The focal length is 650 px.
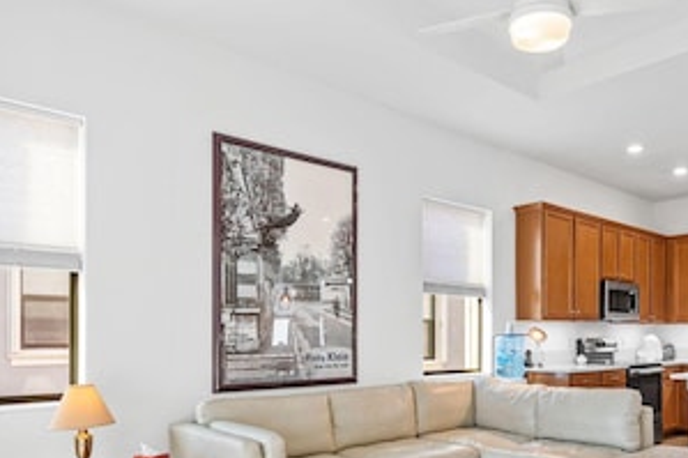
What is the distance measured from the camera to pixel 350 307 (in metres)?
4.63

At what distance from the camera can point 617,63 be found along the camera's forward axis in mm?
4209

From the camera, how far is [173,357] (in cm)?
382

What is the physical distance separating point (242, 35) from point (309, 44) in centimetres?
38

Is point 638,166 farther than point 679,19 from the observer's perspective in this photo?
Yes

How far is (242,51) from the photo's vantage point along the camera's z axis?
427cm

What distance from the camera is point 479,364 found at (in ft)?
18.4

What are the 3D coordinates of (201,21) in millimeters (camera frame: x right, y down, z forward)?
(-752, -1121, 3928)

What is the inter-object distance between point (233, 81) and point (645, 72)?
8.59ft

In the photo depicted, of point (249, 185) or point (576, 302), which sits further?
point (576, 302)

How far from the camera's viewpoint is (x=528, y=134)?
550 cm

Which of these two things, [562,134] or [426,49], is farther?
[562,134]

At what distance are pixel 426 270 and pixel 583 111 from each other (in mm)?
1730

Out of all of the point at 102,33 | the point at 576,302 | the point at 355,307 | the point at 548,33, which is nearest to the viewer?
the point at 548,33

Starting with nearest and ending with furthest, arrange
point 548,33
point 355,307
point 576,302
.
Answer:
point 548,33 → point 355,307 → point 576,302

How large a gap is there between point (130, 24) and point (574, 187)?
182 inches

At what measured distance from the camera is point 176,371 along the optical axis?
12.5 ft

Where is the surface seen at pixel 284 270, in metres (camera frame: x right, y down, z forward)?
(-0.36, 0.29, 4.32)

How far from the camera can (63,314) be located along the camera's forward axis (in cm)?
372

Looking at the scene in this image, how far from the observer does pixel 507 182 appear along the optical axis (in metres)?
5.95

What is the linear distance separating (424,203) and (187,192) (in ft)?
6.67

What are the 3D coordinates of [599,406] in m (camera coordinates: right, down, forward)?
(1.66, 1.15, 3.91)

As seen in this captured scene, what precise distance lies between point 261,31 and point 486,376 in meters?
3.20
